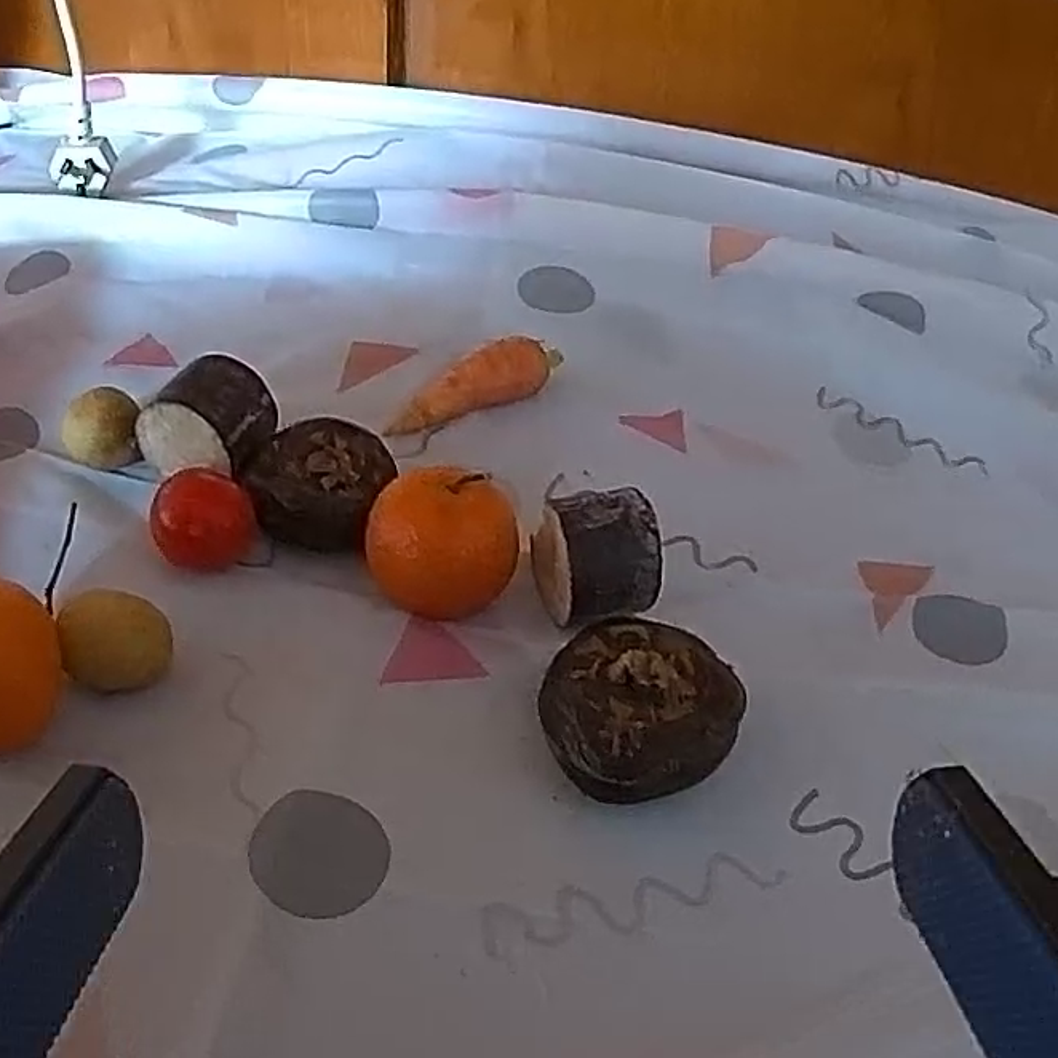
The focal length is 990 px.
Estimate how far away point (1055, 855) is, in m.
0.204
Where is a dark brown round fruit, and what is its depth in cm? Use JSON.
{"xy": [317, 480], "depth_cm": 26.2}
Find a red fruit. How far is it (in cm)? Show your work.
Position in the image: (202, 523)
Opposite edges: (202, 469), (202, 569)
Apparent size = 569 - 469 = 100 px
Physical size: about 2.7 cm
Depth = focal length * physical size / apparent size = 990 * 2.7 / 100 = 26.7 cm
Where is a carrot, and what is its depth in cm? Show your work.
Position in the image: (513, 365)
Opposite edges: (402, 405), (558, 352)
Apparent size = sqrt((558 - 402)^2 + (405 - 352)^2) = 165 px
Physical size: about 5.6 cm
Depth = focal length * physical size / apparent size = 990 * 5.6 / 165 = 33.6 cm
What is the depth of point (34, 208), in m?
0.388
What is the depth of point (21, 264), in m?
0.380
